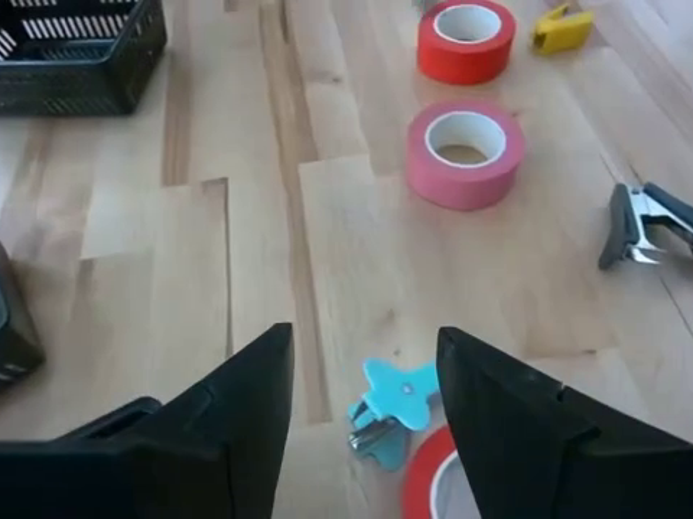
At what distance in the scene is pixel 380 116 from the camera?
30.3cm

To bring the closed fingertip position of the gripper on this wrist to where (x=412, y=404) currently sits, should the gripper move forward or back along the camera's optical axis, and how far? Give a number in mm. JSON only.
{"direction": "forward", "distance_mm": 63}

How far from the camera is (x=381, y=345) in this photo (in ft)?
0.733

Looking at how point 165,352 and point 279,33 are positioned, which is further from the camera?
point 279,33

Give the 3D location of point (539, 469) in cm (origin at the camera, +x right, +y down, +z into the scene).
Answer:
(2.7, 2.9, 6.6)

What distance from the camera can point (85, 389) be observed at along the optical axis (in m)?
0.220

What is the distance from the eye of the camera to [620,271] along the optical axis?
23.5 cm

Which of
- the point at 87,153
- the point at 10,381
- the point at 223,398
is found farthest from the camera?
the point at 87,153

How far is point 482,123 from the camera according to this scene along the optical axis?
268mm

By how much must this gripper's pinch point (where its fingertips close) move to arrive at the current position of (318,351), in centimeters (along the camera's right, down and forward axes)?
(-1.8, 2.4, 11.4)

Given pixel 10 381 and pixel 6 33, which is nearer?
pixel 10 381

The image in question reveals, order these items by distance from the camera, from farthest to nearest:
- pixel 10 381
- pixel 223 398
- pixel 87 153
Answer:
pixel 87 153
pixel 10 381
pixel 223 398

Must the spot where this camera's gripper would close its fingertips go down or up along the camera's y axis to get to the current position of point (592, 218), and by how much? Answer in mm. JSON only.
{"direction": "up", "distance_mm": 42}

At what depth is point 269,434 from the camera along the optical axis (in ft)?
0.263

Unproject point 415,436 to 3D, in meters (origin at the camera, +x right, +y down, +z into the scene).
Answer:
(0.029, 0.076, 0.200)

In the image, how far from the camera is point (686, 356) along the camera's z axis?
21.2 centimetres

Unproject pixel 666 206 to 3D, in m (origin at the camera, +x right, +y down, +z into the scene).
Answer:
(0.154, -0.025, 0.233)

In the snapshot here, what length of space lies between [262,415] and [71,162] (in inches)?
11.69

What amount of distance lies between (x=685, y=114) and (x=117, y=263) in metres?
0.342

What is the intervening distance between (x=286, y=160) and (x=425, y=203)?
9.0 centimetres

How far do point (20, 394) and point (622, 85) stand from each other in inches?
15.19

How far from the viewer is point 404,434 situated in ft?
0.645

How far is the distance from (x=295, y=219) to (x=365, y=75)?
0.421 ft

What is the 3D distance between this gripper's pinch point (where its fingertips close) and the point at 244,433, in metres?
0.048

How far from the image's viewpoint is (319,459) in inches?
7.79

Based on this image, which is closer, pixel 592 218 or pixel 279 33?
pixel 592 218
